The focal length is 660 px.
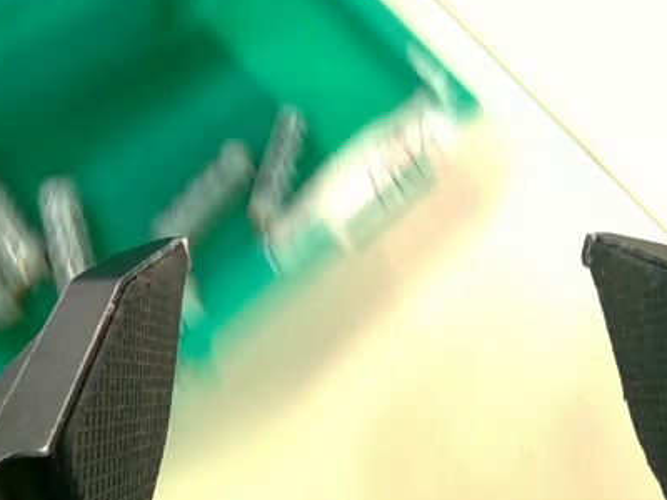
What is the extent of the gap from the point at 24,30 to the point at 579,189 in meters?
0.234

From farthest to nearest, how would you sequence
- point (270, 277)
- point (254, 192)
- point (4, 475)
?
point (254, 192), point (270, 277), point (4, 475)

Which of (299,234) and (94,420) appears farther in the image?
(299,234)

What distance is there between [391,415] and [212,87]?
0.142m

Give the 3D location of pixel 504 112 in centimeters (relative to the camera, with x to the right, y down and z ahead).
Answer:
(7.7, -6.3, 30.1)

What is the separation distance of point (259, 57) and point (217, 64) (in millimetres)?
17

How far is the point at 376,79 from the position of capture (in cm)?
23.3

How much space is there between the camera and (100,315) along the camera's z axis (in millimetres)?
69

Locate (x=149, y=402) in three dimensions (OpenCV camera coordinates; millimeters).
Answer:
(-22, 18, 78)

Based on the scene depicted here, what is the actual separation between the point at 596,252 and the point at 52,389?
0.256ft

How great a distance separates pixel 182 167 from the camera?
24.4 centimetres

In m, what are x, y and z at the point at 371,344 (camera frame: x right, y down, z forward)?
(0.013, 0.034, 0.242)

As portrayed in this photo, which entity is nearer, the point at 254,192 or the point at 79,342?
the point at 79,342

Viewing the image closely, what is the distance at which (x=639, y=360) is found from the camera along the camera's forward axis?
9.0 centimetres

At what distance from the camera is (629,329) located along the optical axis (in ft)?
0.303

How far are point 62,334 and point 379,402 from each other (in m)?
0.182

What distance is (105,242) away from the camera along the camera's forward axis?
22.7 centimetres

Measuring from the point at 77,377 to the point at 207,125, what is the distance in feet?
0.658

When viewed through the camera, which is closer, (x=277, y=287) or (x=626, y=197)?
(x=277, y=287)

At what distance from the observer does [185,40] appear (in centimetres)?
26.0

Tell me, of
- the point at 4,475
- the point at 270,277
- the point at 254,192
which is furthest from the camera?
the point at 254,192

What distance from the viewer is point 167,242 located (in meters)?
0.095

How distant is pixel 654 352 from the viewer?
0.085 metres
